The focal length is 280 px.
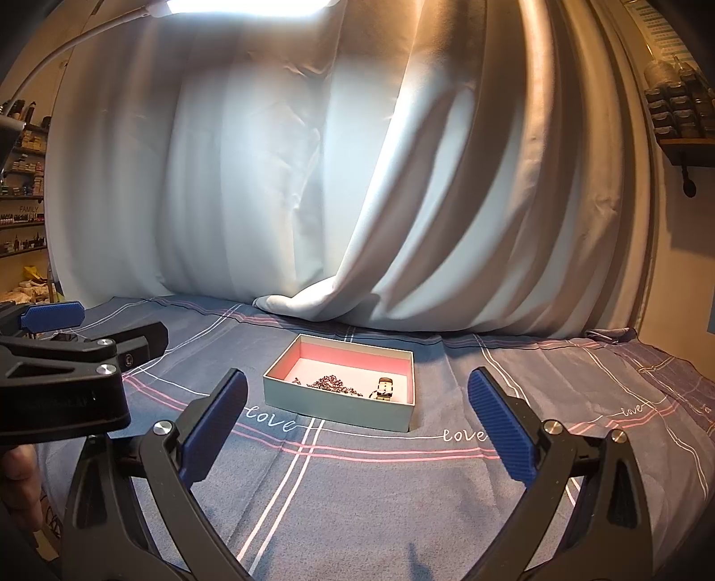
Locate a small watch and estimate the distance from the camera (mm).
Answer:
(385, 388), 338 mm

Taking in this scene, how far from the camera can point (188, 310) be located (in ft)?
2.065

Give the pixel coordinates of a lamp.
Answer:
[241,4]

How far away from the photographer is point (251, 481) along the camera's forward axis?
0.690 feet

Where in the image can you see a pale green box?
(333,403)

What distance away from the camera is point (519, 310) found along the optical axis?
0.581m

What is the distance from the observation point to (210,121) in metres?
0.447

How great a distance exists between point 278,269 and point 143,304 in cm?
43.8

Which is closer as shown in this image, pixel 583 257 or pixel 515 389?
pixel 515 389

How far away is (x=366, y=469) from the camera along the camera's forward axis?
0.255m

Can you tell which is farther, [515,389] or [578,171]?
[578,171]

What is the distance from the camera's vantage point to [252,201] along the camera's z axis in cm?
55.0

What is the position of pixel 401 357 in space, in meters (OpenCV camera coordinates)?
(0.077, 0.116, 0.459)

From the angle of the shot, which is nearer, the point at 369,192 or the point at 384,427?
the point at 384,427

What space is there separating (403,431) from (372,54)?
652 millimetres

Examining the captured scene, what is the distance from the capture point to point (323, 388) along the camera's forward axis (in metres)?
0.407

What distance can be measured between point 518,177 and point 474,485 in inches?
20.14

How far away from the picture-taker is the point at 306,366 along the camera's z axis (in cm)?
46.8

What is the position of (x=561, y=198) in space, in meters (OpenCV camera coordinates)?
(0.481, -0.214, 0.490)

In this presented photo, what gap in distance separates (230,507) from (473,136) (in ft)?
1.997
